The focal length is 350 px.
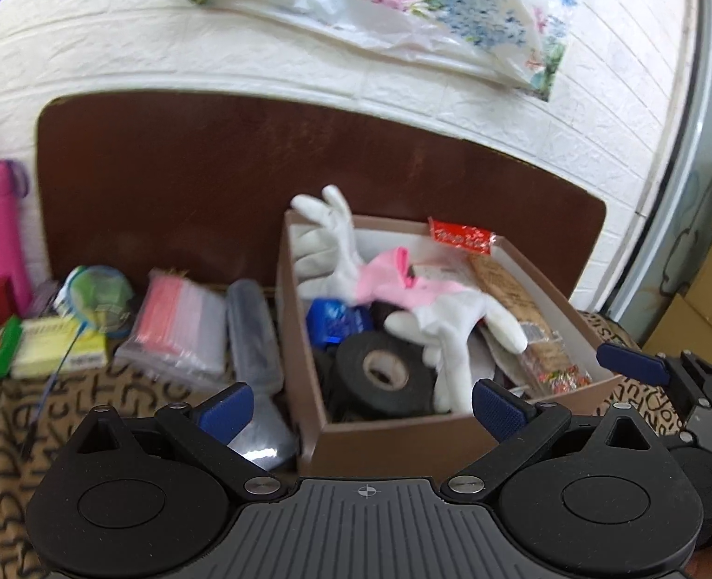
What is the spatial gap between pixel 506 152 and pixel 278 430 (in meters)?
0.419

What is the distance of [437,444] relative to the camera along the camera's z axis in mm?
199

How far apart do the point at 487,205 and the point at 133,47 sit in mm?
474

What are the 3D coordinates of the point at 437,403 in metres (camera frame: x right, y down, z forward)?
(0.058, 0.081, 0.234)

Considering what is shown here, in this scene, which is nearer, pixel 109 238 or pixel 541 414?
pixel 541 414

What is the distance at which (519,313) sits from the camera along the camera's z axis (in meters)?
0.316

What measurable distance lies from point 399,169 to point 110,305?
359mm

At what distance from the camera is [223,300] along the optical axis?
37.0 cm

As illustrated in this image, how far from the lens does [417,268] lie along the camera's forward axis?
41.6 centimetres

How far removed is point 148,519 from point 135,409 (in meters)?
0.262

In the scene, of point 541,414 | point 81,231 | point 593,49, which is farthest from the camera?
point 593,49

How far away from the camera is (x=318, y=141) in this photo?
1.119ft

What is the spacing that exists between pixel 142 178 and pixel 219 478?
352 mm

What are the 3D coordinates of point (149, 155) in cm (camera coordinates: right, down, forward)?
(-21.5, -14.1, 29.6)

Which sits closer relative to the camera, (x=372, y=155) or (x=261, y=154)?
(x=261, y=154)

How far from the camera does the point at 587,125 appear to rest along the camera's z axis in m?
0.444

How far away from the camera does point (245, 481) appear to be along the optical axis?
0.201ft

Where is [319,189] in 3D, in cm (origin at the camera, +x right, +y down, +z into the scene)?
(-4.0, -11.0, 37.0)

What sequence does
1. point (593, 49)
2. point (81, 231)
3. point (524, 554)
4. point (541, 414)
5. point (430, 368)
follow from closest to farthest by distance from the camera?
point (524, 554) < point (541, 414) < point (430, 368) < point (81, 231) < point (593, 49)

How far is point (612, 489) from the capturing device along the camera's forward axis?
45 millimetres

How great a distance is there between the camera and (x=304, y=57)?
30.6 centimetres

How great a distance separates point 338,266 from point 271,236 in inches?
4.09

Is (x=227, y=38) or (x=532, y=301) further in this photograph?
(x=532, y=301)
